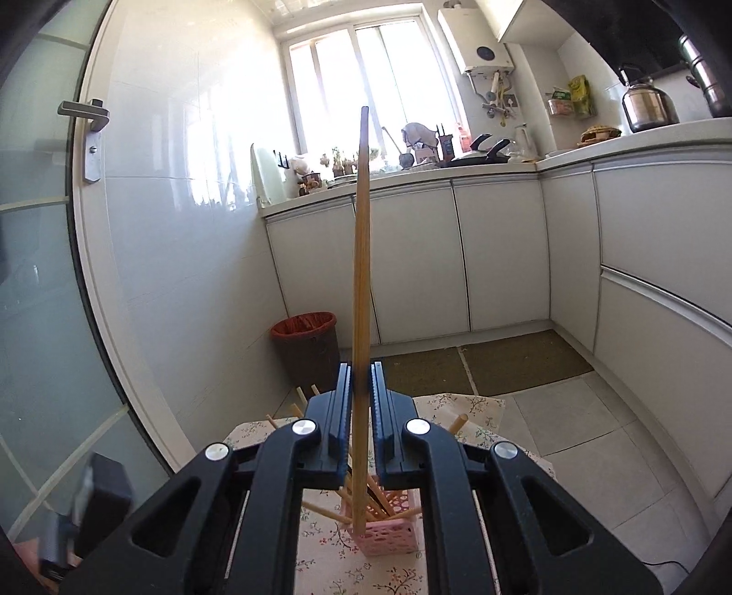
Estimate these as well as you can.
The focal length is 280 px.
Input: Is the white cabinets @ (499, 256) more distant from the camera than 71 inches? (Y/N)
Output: N
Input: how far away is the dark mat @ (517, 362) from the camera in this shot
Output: roughly 39.2 inches
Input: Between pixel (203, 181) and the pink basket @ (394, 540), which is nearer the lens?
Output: the pink basket @ (394, 540)
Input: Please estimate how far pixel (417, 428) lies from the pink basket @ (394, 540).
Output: roughly 10.7 inches
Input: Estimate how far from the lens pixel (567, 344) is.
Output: roughly 38.8 inches
